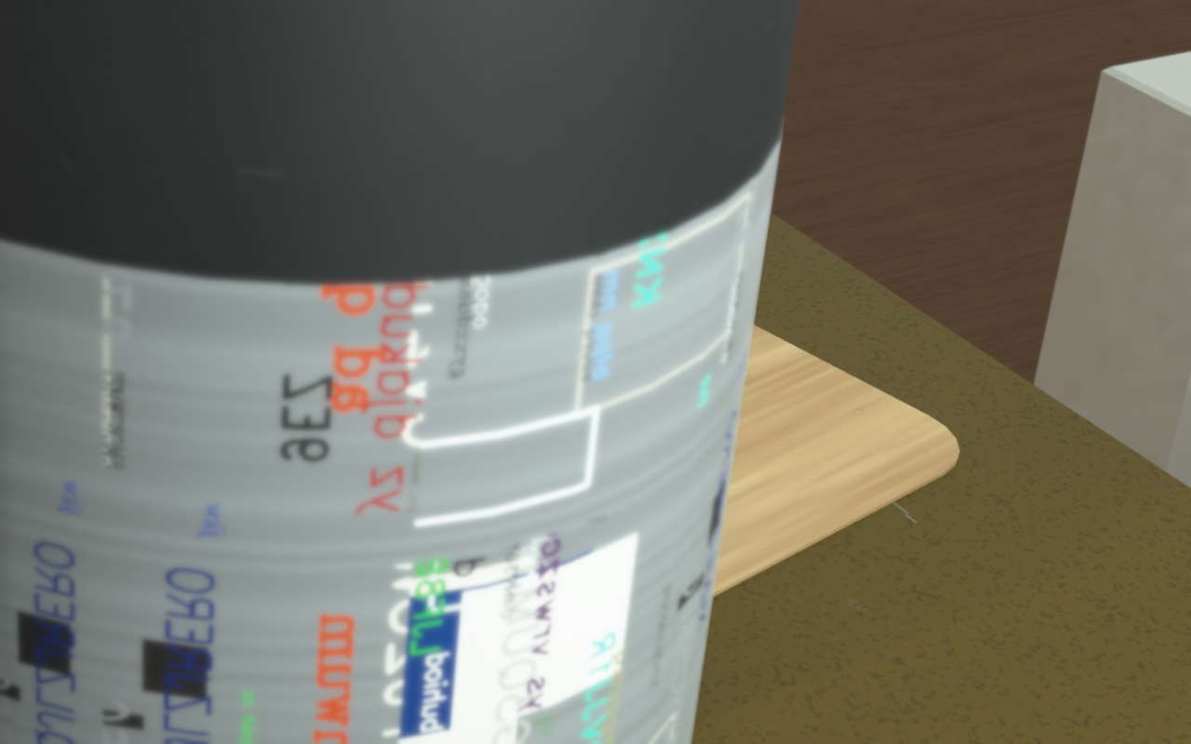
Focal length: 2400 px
1. Distance of pixel x=89, y=742 from the lens (mm)?
195 millimetres
2. Does pixel x=499, y=523 lie beyond 110 millimetres of the camera? (Y/N)
Y
3. What's the camera's distance to pixel x=729, y=508 (mm)?
445 millimetres
4. what depth is pixel x=773, y=204 at
I need it in mm.
2189 millimetres
